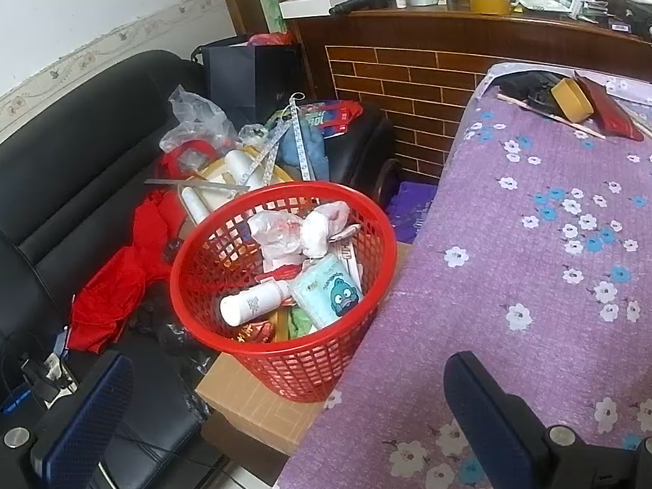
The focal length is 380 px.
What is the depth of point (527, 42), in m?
0.694
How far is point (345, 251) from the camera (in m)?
0.370
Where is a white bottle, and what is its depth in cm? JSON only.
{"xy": [253, 305], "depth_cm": 36.4}
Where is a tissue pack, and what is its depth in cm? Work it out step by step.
Location: (327, 292)
Endpoints: (301, 309), (349, 273)
Size in the image = √((349 − 301)² + (309 − 273)²) = 60 px
Physical size ≈ 5.5 cm
Depth = focal length × physical size / size in the image = 380 × 5.5 / 60 = 34.8 cm
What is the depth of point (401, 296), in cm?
31.6
